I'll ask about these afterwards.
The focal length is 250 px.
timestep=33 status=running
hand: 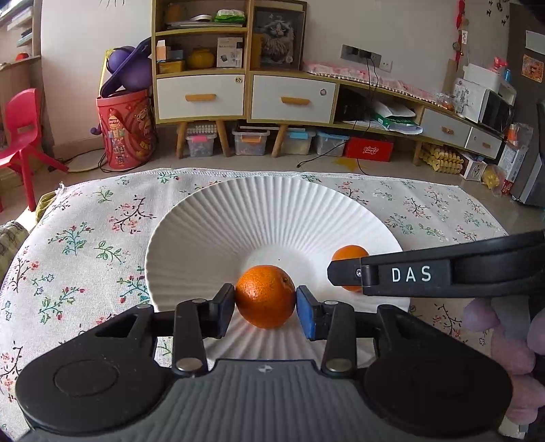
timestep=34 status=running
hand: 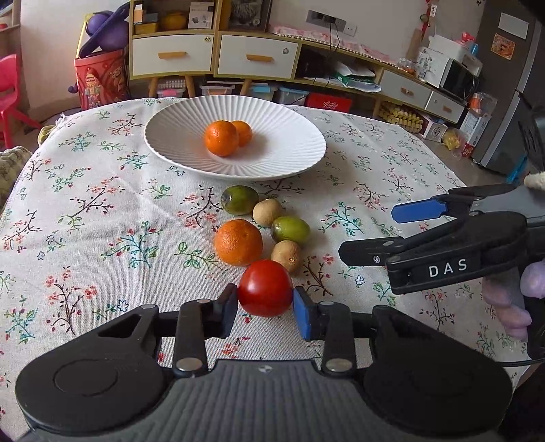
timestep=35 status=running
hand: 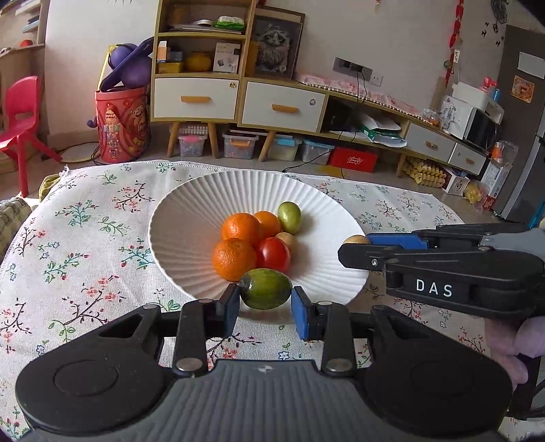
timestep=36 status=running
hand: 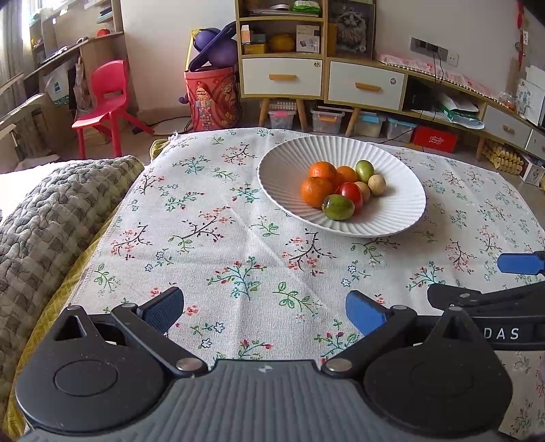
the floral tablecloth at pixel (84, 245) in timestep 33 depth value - 21.3 cm
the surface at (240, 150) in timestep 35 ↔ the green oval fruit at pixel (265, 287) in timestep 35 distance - 110.7 cm
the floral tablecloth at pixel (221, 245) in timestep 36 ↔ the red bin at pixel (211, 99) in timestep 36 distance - 106.1 cm
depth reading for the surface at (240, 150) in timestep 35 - 115.9 cm
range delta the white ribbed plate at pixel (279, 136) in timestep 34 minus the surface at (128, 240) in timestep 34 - 12.0 cm
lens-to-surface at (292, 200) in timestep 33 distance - 25.9 cm
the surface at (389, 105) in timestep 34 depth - 135.9 cm
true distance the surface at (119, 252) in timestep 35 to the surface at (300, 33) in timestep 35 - 130.3 cm
